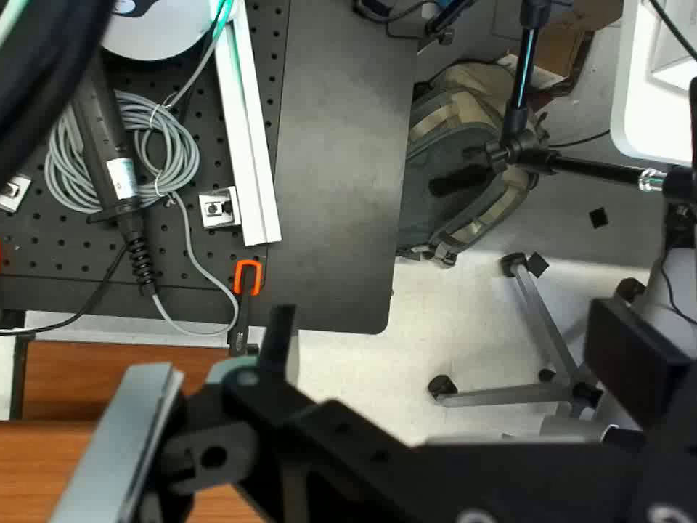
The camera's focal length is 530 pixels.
Find the distance between point 242,306 and the black handle at 104,134. Use millimetres.
About 210 millimeters
Let me know the depth of point 354,203. Use millimetres.
About 588 millimeters
Is it the case that point 410,298 lies farther from the camera than the metal rail at 245,131?
Yes
